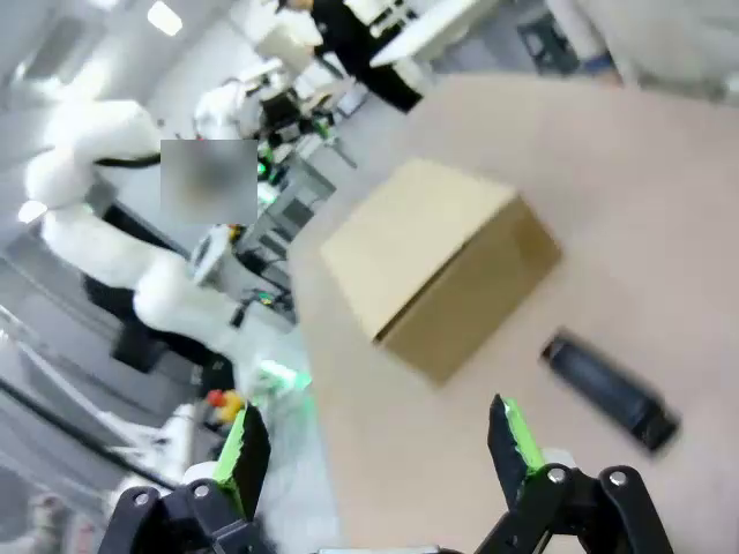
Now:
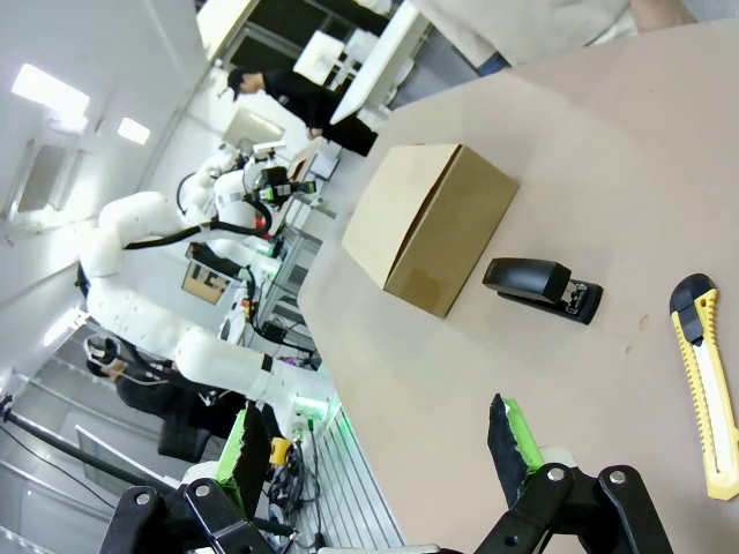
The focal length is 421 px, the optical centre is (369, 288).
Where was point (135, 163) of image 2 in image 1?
[157, 54]
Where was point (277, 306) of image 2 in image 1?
[265, 236]
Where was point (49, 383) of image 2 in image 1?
[17, 261]
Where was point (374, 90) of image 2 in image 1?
[425, 49]
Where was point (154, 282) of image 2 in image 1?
[146, 176]
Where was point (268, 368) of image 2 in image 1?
[238, 324]
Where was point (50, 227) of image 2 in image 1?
[53, 100]
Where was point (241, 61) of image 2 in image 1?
out of view
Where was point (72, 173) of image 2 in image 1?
[90, 51]
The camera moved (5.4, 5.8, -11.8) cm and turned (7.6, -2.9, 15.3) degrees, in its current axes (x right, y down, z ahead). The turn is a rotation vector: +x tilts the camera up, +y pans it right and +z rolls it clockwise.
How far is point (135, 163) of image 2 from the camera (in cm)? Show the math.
Same point in image 1: (157, 54)
Lens distortion: too large to triangulate
Estimated depth ≈ 449.6 cm
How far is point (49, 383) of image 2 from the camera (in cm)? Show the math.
Same point in image 1: (17, 261)
Lens distortion: too large to triangulate
Estimated depth ≈ 337.3 cm
